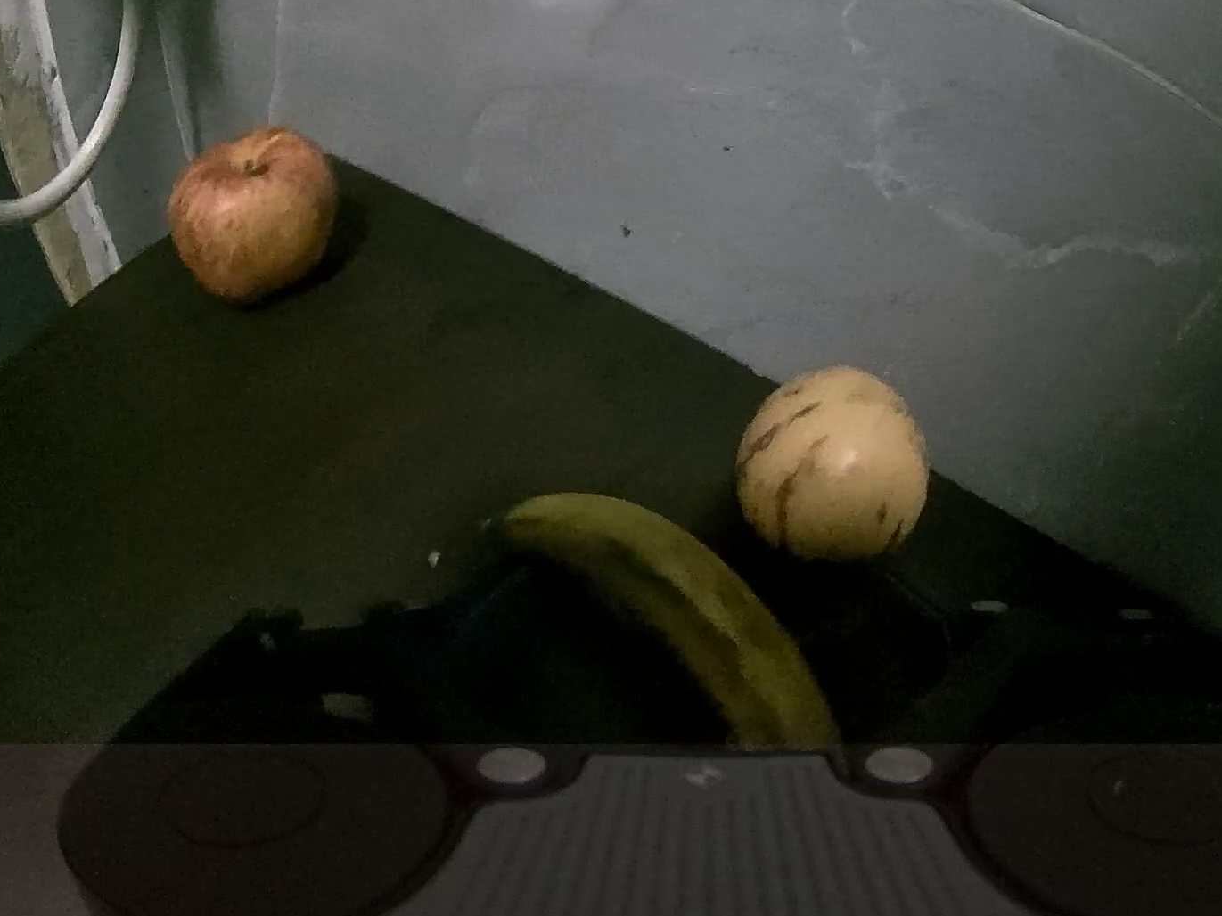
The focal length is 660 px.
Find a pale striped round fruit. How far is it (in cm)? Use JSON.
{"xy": [834, 449], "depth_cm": 15.5}
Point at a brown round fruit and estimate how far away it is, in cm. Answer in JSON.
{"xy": [255, 204], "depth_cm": 17.4}
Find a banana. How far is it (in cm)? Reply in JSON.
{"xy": [642, 561], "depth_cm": 14.4}
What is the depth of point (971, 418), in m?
0.201
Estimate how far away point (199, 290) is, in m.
0.204
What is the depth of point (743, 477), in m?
0.170
